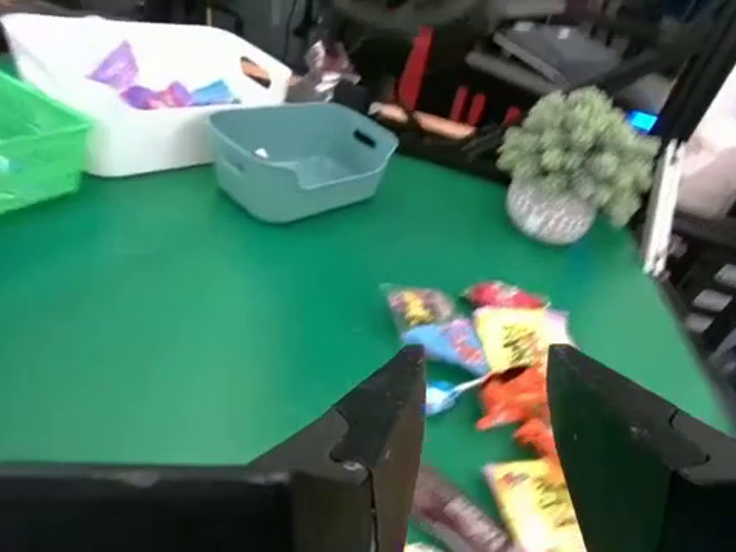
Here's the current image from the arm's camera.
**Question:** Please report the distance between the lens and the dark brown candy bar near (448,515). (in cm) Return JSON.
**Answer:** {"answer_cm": 24.2}

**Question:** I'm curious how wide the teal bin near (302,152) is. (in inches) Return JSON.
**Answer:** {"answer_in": 6.2}

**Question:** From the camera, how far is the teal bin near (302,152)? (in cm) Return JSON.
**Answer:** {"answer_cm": 49.2}

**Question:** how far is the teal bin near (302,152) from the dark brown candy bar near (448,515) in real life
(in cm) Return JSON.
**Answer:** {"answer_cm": 37.3}

